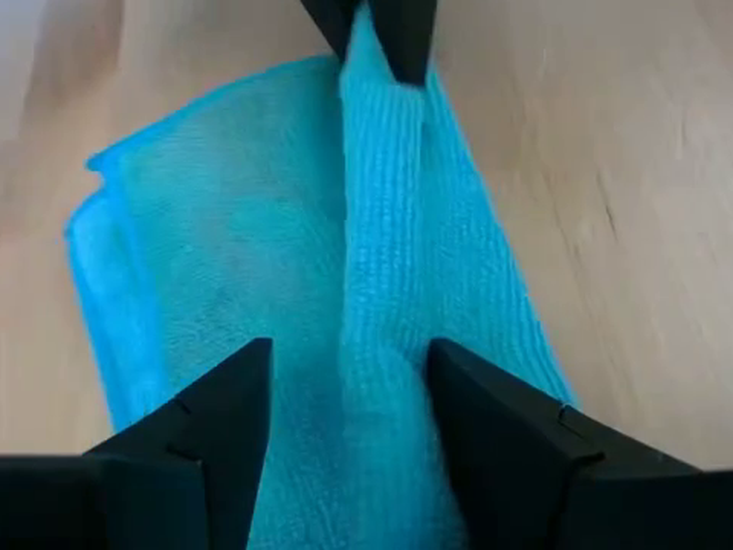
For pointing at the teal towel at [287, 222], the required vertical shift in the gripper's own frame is up.
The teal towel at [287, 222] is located 2 inches from the end effector's fingertips.
